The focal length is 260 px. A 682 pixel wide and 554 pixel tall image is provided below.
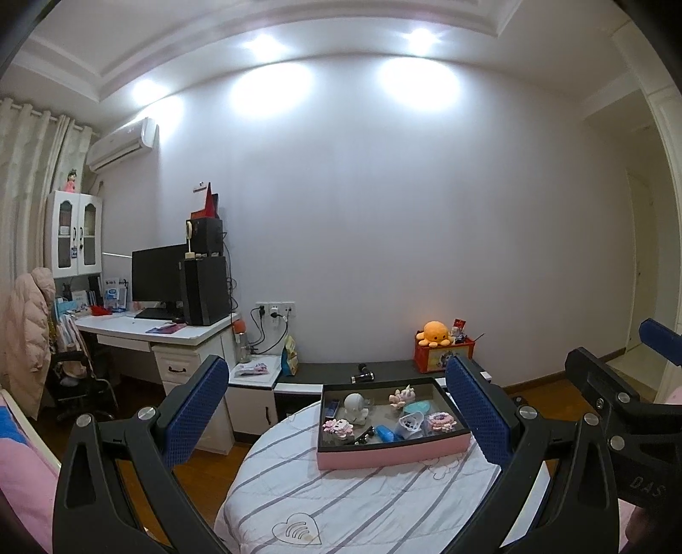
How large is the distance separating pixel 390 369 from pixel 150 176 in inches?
87.15

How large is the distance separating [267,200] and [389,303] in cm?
96.7

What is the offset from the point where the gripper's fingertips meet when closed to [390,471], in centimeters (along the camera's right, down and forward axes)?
(9.6, 29.3, 22.5)

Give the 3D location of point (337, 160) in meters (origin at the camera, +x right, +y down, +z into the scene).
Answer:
(0.018, -0.721, 1.469)

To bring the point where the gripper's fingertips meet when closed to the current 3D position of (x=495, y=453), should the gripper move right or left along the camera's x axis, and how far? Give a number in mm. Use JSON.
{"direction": "right", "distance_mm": 54}

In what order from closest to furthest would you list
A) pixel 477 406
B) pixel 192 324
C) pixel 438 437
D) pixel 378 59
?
1. pixel 477 406
2. pixel 438 437
3. pixel 192 324
4. pixel 378 59

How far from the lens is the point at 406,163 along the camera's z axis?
144.8 cm

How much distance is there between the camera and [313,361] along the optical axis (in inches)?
62.67

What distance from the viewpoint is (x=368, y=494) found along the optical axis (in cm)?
30.5

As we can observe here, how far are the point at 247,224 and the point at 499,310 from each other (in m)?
1.728

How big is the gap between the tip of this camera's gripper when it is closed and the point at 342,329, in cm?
145.8

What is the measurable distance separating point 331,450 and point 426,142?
167.0 centimetres

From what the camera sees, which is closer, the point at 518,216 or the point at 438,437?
the point at 438,437

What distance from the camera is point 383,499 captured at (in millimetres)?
291

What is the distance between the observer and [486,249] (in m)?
1.471

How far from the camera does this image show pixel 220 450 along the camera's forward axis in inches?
44.84

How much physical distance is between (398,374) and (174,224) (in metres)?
1.753

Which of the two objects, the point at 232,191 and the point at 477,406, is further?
the point at 232,191

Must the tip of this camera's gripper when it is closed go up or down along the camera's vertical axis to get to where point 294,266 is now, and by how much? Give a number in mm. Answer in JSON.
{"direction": "up", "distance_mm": 115}

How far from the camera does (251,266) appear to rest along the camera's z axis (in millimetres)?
1558

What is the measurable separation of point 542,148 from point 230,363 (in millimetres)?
2683

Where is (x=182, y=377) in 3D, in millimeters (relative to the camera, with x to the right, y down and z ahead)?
(-756, 481, 1079)

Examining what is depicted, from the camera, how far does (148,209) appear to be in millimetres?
1581

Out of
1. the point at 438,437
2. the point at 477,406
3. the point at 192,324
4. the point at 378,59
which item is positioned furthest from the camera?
the point at 378,59

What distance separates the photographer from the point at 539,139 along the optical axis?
135.0cm

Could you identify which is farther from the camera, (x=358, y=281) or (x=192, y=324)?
(x=358, y=281)

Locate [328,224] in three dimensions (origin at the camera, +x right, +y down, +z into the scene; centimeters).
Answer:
(-3.7, -32.5, 150.9)
